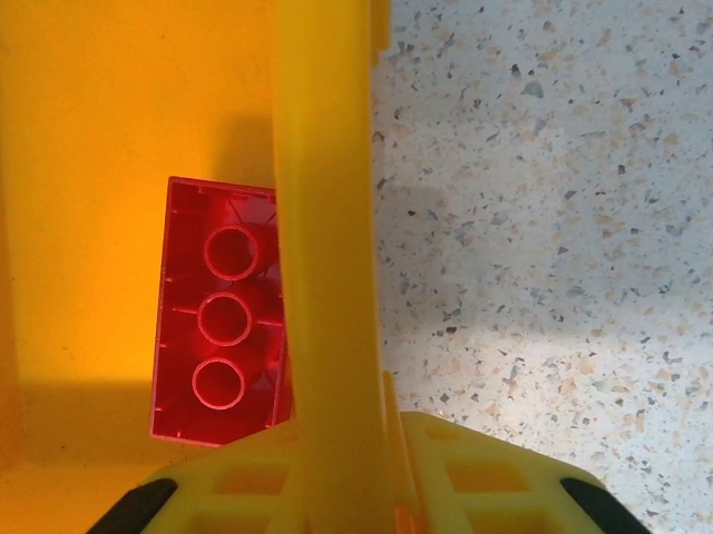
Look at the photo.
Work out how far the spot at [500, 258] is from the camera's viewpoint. 122 mm.
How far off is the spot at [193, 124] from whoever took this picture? 120 mm.
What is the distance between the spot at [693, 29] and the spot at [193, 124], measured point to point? 134 mm.
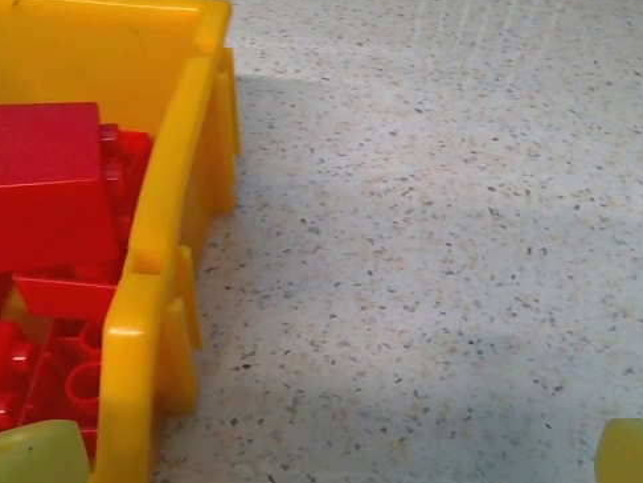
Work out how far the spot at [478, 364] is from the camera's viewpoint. 187 mm.
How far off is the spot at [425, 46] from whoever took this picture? 333 mm.
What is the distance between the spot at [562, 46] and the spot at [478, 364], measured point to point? 258 mm.
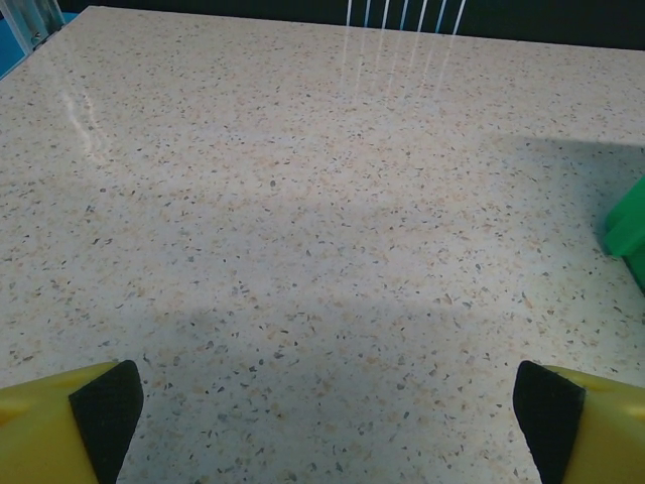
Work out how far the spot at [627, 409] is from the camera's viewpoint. 68 mm.
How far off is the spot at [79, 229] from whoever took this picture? 210 mm.
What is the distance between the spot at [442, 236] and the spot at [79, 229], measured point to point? 199 mm.
